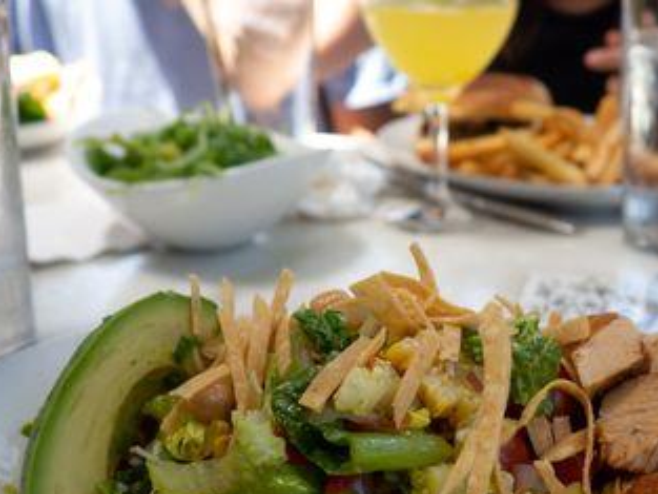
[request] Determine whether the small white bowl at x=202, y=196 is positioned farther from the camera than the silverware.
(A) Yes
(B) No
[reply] B
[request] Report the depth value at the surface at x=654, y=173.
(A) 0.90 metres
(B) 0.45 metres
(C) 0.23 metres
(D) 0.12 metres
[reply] A
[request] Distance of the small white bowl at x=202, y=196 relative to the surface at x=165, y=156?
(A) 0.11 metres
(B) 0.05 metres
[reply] B
